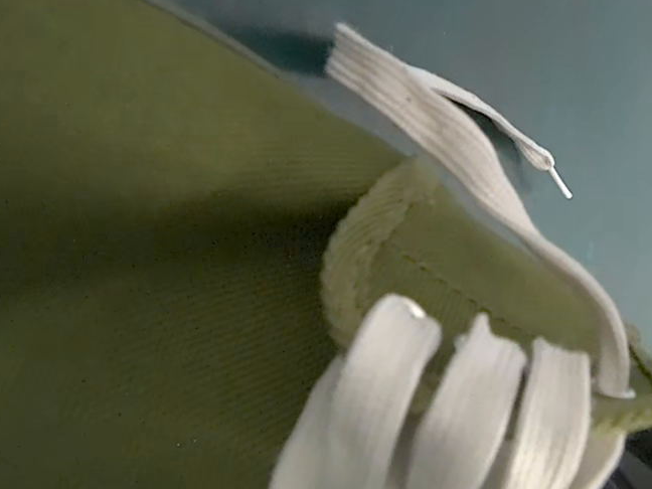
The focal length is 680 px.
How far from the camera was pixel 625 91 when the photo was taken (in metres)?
0.316

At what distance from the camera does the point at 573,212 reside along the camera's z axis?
0.283 meters

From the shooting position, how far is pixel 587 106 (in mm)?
279

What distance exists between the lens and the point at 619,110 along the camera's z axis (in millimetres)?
313

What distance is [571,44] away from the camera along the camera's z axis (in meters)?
0.260

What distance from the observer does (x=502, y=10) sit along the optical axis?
21.5 cm

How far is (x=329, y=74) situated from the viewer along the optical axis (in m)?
0.162
